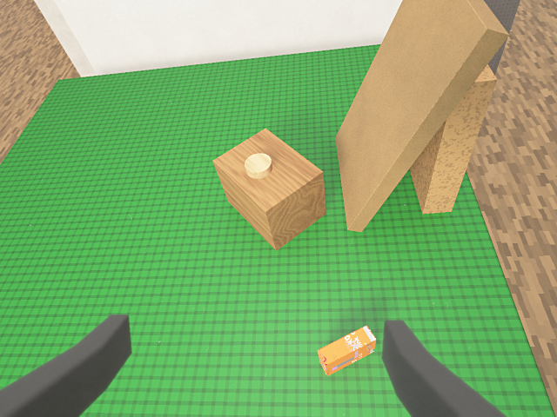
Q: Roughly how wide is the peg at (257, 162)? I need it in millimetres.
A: approx. 30 mm
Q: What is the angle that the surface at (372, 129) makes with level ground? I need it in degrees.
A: approx. 68°
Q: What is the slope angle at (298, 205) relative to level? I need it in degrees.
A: approx. 90°
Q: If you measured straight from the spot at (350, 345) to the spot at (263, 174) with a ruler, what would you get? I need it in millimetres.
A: approx. 194 mm
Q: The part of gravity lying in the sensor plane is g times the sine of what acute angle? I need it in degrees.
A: approx. 39°
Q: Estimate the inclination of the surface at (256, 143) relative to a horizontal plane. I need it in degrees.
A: approx. 0°
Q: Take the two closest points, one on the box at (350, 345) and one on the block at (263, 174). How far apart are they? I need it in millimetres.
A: approx. 134 mm
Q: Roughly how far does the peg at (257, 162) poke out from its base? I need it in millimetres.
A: approx. 10 mm
